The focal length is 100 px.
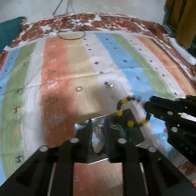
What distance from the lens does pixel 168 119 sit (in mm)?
92

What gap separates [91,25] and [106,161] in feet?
2.789

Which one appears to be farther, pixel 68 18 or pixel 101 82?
pixel 68 18

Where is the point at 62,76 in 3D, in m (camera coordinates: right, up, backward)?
(-0.130, 0.077, -0.340)

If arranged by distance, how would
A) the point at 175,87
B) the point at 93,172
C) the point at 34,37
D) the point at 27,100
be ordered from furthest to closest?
the point at 34,37, the point at 175,87, the point at 27,100, the point at 93,172

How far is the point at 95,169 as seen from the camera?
0.198m

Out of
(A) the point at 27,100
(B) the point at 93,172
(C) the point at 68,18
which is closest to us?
(B) the point at 93,172

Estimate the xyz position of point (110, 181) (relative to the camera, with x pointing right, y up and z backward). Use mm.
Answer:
(31, -205, -178)

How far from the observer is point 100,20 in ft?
2.218

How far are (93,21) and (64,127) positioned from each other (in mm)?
843

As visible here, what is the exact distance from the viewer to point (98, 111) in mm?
291

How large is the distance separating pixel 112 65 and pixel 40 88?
29.8 centimetres

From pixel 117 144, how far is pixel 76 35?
0.642 meters

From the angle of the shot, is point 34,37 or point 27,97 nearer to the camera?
point 27,97

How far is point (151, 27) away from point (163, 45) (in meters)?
0.297

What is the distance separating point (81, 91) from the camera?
319mm

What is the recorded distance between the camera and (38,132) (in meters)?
0.225

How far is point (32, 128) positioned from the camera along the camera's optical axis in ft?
0.743

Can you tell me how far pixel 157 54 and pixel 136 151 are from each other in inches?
28.00

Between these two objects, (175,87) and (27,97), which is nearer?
(27,97)

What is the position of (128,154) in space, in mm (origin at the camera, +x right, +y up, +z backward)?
(22, -41, -61)

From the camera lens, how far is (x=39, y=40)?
0.476 m

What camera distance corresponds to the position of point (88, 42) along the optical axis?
492 mm
